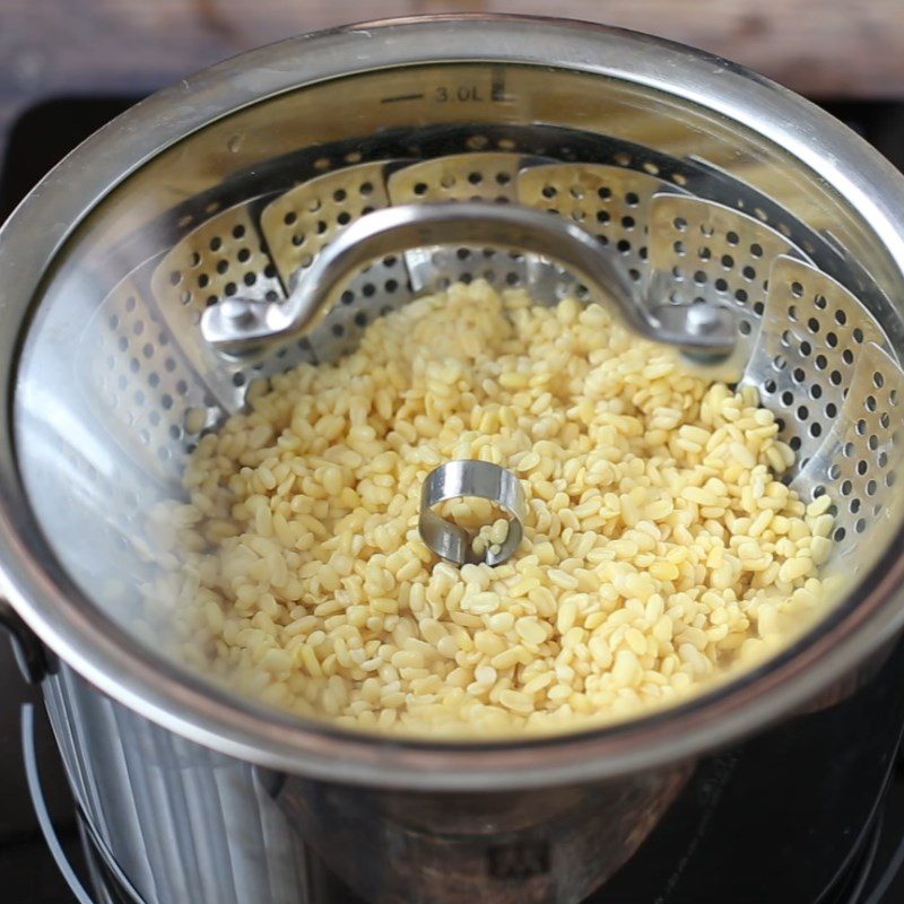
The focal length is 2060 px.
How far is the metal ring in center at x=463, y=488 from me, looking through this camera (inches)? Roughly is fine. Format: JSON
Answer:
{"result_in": 18}
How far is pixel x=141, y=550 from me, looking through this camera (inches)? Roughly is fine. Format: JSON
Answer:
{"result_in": 18}
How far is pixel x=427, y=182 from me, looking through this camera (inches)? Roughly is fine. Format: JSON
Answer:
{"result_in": 20}
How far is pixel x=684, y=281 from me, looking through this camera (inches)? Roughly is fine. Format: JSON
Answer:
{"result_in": 20}
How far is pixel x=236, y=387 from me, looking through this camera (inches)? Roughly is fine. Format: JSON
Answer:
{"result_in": 20}
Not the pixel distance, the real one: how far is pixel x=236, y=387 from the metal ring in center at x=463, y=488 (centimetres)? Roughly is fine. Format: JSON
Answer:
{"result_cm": 8}
